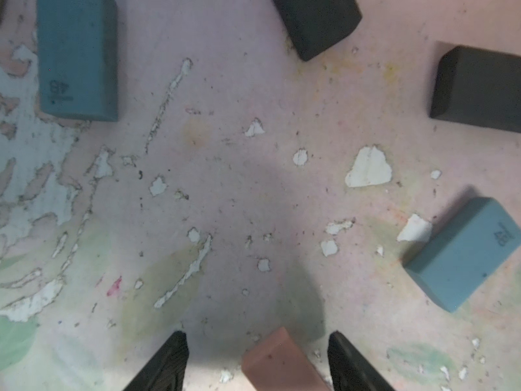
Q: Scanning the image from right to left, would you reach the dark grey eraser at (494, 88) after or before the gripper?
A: before
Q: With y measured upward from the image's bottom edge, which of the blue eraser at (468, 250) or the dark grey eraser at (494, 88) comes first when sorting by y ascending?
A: the blue eraser
